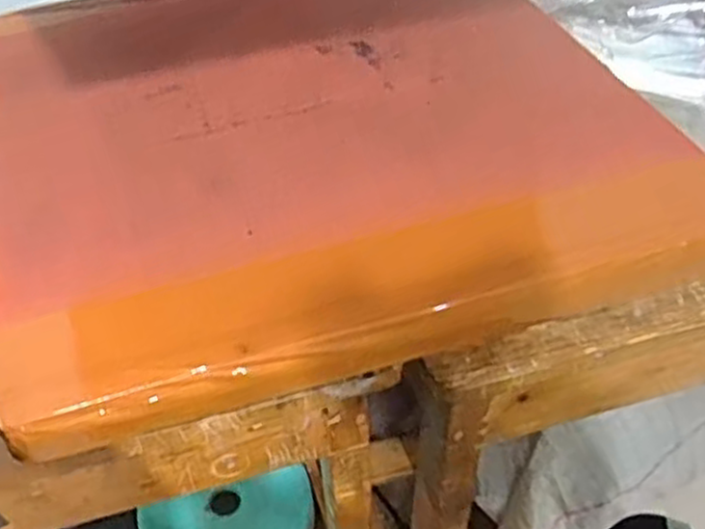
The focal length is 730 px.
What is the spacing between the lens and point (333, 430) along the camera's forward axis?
0.544 m

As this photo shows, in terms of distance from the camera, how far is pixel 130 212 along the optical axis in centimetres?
37.5

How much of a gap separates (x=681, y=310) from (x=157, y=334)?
1.191 feet

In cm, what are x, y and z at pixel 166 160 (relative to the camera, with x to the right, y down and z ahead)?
(-10.6, -5.9, 40.5)

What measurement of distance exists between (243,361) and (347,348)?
0.046 m

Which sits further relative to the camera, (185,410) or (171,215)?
(171,215)

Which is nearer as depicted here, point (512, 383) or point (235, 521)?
point (512, 383)

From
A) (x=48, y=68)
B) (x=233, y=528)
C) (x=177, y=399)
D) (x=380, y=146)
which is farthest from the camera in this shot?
(x=233, y=528)

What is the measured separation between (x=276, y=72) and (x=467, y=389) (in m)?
0.240

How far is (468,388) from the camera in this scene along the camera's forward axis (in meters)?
0.481

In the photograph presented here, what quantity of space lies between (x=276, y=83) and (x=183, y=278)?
0.169 meters

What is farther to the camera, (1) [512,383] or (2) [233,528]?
(2) [233,528]

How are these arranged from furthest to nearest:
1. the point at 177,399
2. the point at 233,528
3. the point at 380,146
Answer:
the point at 233,528
the point at 380,146
the point at 177,399

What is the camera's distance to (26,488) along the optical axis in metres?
0.490

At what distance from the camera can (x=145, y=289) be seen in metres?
0.345

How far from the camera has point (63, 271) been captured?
13.62 inches

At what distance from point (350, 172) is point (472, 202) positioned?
2.73 inches

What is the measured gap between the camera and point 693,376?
606 millimetres

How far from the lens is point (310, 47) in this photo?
48.8cm

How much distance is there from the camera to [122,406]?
0.987 ft

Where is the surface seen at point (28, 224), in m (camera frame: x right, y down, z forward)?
(-0.168, -0.021, 0.363)

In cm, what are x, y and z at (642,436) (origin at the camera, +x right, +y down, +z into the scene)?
(36.2, 21.4, 96.4)

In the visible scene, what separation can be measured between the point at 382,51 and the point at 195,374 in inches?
10.64
